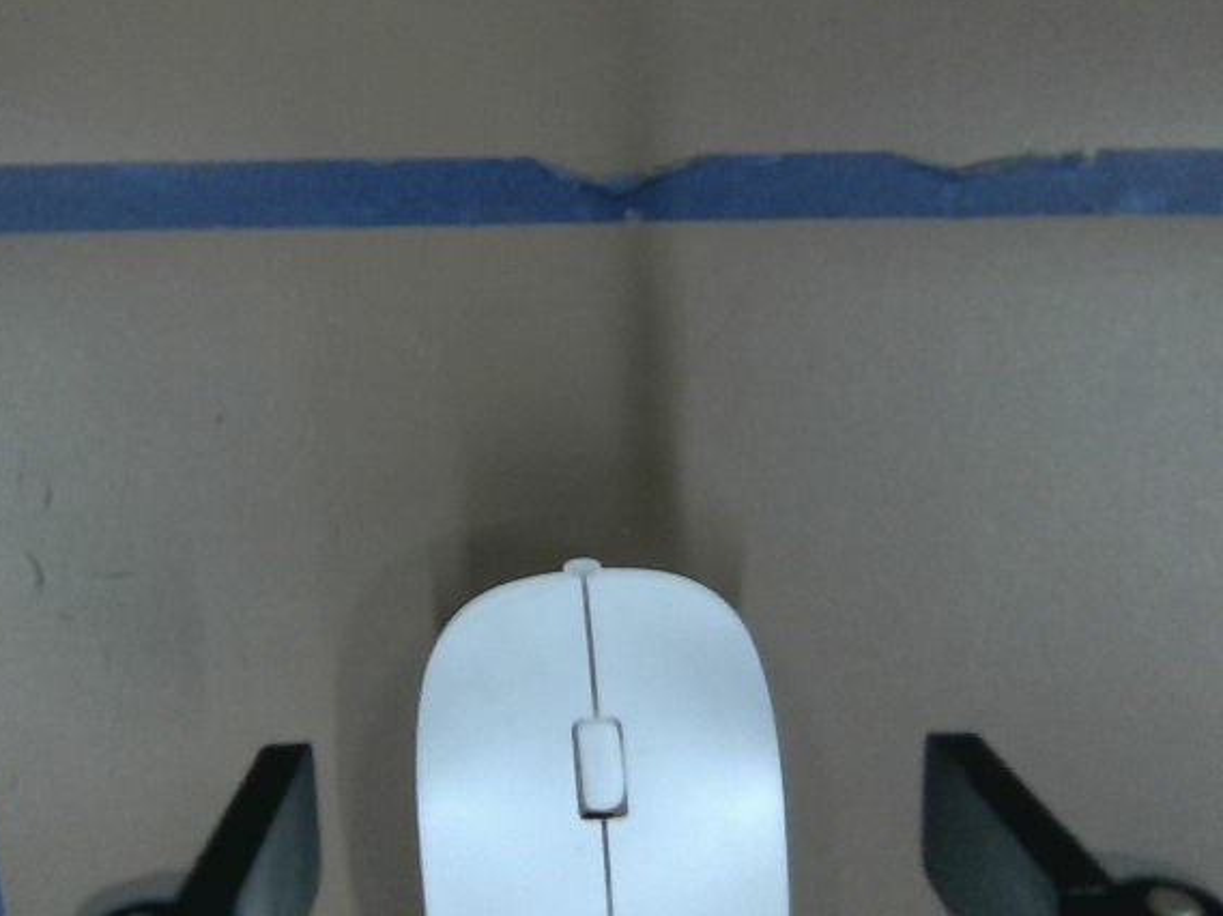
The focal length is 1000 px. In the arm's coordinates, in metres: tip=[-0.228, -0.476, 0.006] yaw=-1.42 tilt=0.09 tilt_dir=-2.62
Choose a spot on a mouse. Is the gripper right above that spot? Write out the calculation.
Mouse: pixel (598, 742)
Where the gripper would land: (613, 759)
Gap right in the picture ≈ -0.003 m
Gap up in the picture ≈ 0.008 m
Picture right, in the arm's axes = (cos(yaw), sin(yaw)) = (cos(-1.42), sin(-1.42)) = (0.150, -0.989)
Picture up, in the arm's axes = (-sin(yaw), cos(yaw)) = (0.989, 0.150)
Move = gap right * picture right + gap up * picture up = -0.003 * (0.150, -0.989) + 0.008 * (0.989, 0.150) = (0.007, 0.004) m
Target = tip + move = (-0.228, -0.476) + (0.007, 0.004) = (-0.221, -0.472) m
Distance to move = sqrt(0.007^2 + 0.004^2) = 0.008 m
Lined up (within 0.02 m)? 0.008 < 0.02, so yes
